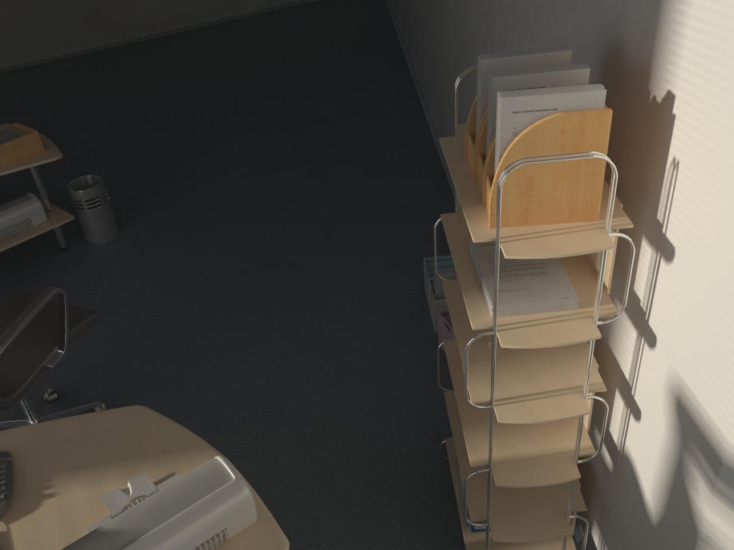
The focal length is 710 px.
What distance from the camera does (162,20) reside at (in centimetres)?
809

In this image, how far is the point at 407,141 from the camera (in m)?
5.28

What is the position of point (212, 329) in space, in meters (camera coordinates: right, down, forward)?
(-0.78, 0.28, 3.61)

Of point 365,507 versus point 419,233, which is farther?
point 419,233

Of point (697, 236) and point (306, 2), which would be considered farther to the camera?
point (306, 2)

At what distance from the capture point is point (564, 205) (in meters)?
1.57

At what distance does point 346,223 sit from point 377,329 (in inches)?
41.9

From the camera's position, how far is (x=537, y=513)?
2132 mm

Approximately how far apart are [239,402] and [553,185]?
6.69 ft

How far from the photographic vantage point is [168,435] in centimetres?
203

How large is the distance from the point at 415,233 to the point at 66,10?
17.9 ft

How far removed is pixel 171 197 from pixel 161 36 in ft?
13.4

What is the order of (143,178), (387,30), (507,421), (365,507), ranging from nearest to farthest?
(507,421) < (365,507) < (143,178) < (387,30)

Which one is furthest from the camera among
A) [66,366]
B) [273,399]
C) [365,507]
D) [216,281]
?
[216,281]

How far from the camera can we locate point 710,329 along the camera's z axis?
1.41 meters

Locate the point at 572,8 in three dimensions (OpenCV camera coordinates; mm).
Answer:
(585, -759, 2036)

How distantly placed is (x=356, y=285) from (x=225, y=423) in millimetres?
1109

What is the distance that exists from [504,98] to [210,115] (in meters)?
4.94

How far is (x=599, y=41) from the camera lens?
72.8 inches

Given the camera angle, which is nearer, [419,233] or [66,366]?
[66,366]

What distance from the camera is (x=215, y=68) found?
7.02 metres

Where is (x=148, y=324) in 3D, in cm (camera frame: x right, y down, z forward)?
(-114, 26, 369)

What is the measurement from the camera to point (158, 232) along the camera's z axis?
4.46m
